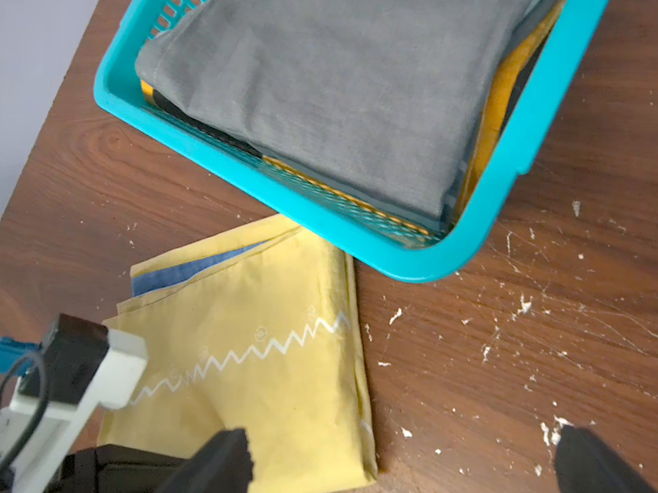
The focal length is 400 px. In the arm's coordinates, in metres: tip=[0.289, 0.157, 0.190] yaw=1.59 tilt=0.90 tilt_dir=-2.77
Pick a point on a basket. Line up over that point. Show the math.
Basket: pixel (409, 255)
Where the gripper would land: (488, 414)
Gap right in the picture: about -0.012 m
Gap up in the picture: about 0.065 m
Picture right, in the arm's axes = (cos(yaw), sin(yaw)) = (cos(1.59), sin(1.59)) = (-0.019, 1.000)
Picture up, in the arm's axes = (-sin(yaw), cos(yaw)) = (-1.000, -0.019)
Move = gap right * picture right + gap up * picture up = -0.012 * (-0.019, 1.000) + 0.065 * (-1.000, -0.019) = (-0.065, -0.013) m
Target = tip + move = (0.289, 0.157) + (-0.065, -0.013) = (0.224, 0.144) m
Length of the move = sqrt((-0.065)^2 + (-0.013)^2) = 0.066 m
Lined up to begin with (within 0.02 m)? 0.066 >= 0.02, so no
